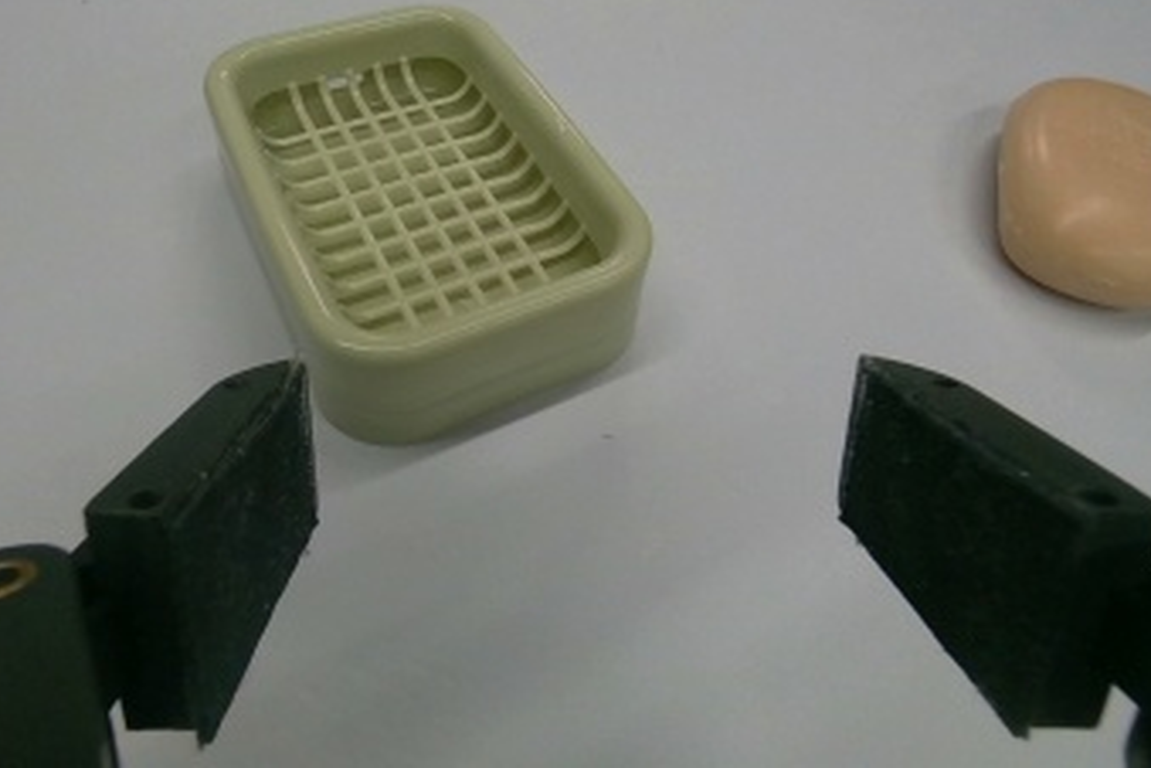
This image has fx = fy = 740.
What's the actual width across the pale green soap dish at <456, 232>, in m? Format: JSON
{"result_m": 0.087}
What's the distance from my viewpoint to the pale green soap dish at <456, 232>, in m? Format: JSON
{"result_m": 0.195}
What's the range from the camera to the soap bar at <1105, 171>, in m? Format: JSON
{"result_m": 0.208}
